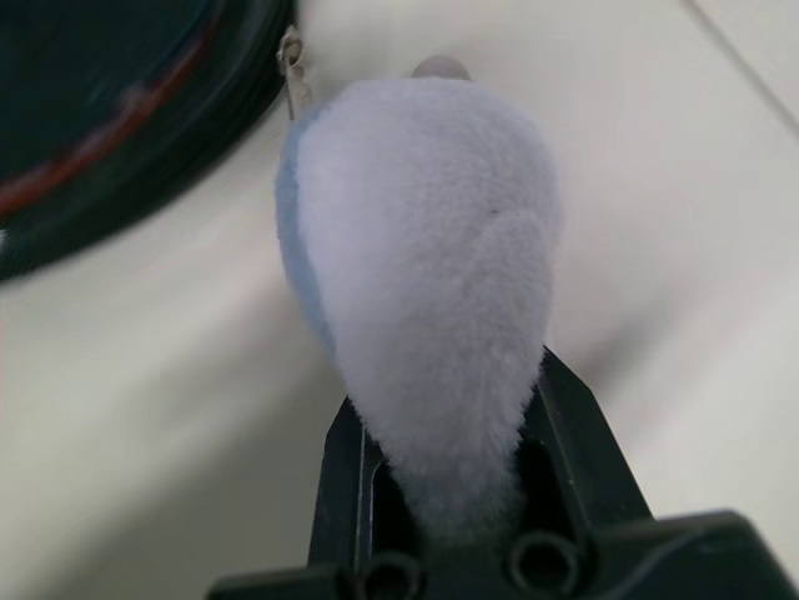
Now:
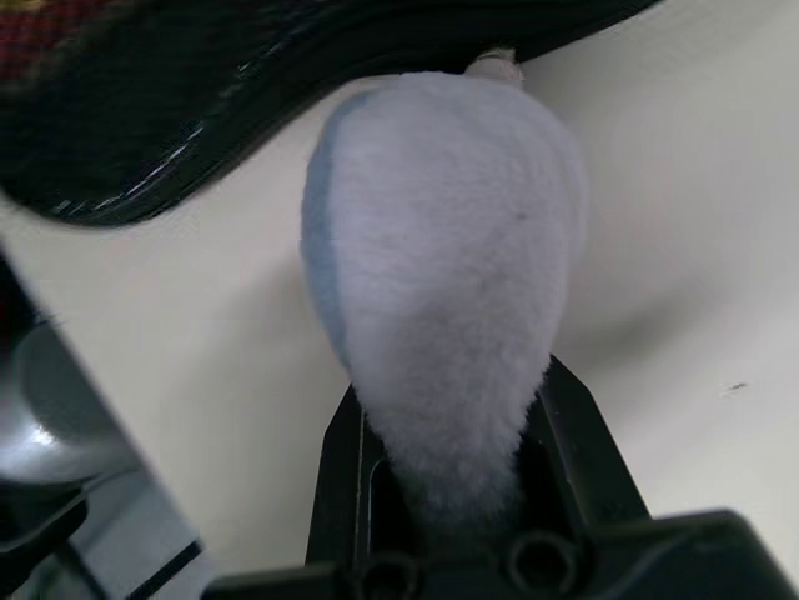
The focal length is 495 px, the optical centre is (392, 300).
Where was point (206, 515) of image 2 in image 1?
out of view
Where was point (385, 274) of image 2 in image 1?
moved
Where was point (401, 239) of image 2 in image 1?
moved
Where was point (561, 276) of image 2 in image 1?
moved
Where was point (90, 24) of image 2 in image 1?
out of view
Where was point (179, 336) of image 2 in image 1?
out of view
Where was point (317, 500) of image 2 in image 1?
on the gripper
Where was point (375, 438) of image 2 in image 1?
on the gripper
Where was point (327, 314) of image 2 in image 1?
moved
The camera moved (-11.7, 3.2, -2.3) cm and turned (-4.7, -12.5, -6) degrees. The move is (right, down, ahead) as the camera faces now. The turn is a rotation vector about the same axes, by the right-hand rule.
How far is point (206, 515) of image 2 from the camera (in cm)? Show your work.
In image 1: out of view, so can't triangulate
Estimated depth ≈ 13.5 cm
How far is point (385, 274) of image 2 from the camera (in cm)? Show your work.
In image 1: it moved, so can't triangulate
Estimated depth ≈ 5.7 cm
